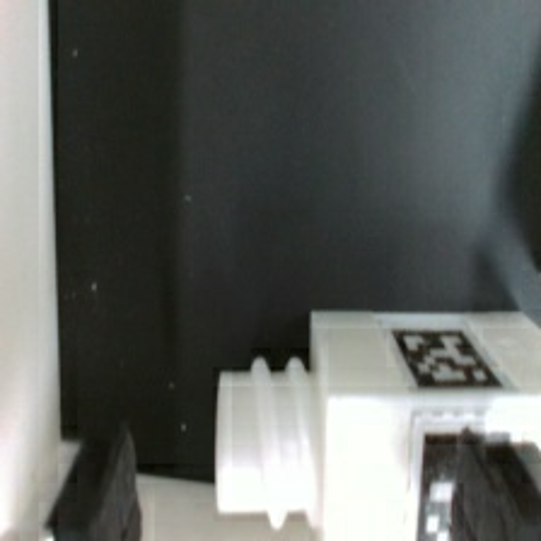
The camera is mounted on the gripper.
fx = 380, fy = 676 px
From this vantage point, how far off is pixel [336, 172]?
about 0.105 m

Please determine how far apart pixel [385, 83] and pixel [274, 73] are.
about 0.029 m

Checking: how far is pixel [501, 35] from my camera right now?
about 0.100 m

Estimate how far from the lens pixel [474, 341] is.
about 0.092 m

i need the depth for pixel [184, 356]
about 0.112 m

